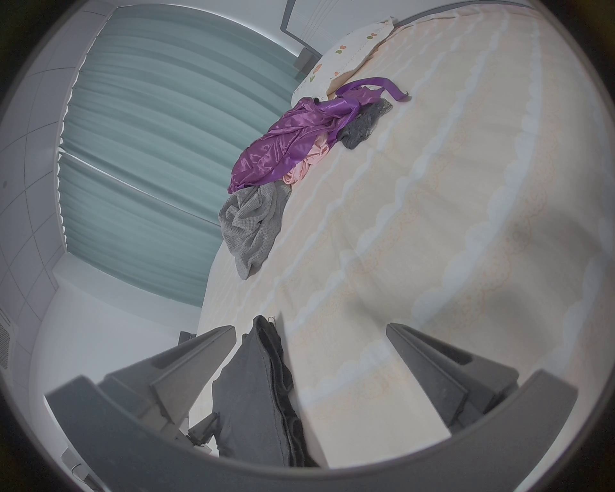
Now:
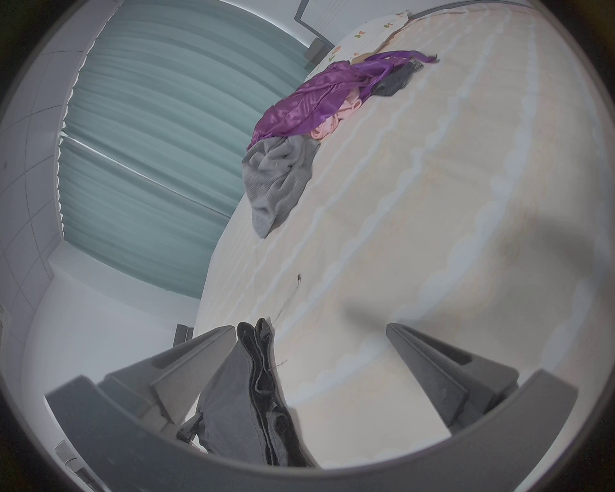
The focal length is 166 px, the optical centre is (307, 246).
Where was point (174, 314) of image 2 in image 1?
[177, 321]
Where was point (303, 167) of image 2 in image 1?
[273, 220]
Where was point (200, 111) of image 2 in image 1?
[192, 127]
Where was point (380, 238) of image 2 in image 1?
[307, 330]
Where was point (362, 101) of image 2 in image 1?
[329, 147]
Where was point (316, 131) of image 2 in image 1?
[288, 176]
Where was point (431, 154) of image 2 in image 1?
[359, 261]
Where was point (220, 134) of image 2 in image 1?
[213, 149]
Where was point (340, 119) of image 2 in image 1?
[310, 165]
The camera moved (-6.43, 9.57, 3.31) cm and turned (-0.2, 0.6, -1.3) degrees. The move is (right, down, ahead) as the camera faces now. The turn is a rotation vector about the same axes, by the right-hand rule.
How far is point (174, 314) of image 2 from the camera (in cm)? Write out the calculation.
In image 1: (177, 321)
Lens distortion: too large to triangulate
Depth: about 189.4 cm
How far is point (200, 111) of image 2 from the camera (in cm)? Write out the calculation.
In image 1: (192, 127)
Lens distortion: too large to triangulate
Depth: about 95.9 cm
